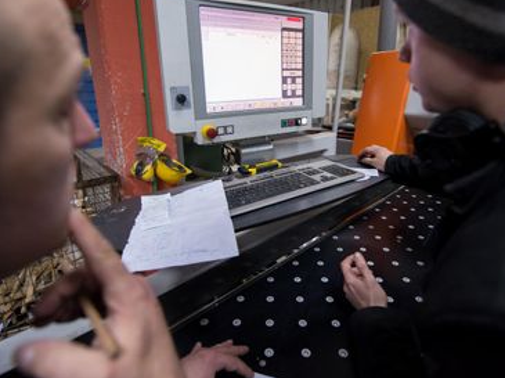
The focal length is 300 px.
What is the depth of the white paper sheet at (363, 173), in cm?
100.3
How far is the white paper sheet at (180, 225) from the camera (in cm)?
60.7
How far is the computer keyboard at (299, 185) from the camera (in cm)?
84.4
